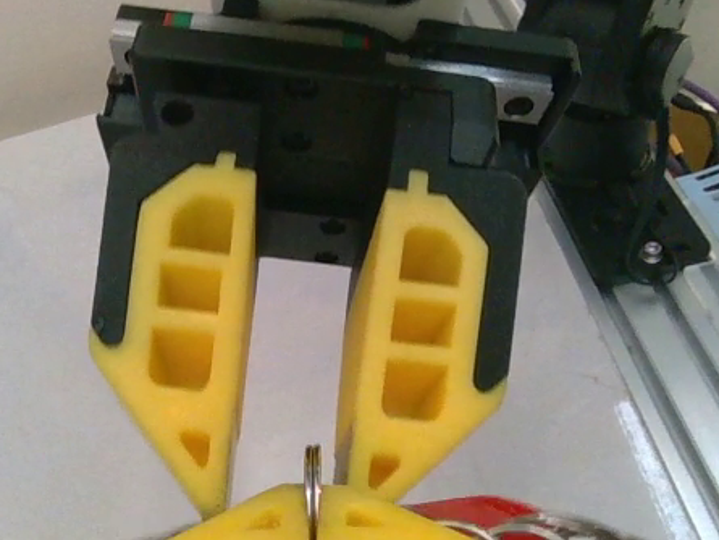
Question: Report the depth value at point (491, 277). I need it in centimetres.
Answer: 11.6 cm or so.

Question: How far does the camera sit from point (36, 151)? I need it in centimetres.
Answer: 62.1 cm or so.

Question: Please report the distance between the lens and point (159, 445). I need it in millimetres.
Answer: About 104 mm from the camera.

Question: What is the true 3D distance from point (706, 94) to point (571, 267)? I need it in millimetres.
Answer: roughly 174 mm

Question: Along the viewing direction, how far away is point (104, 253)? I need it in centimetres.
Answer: Approximately 10.8 cm.

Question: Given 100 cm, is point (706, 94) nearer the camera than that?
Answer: Yes

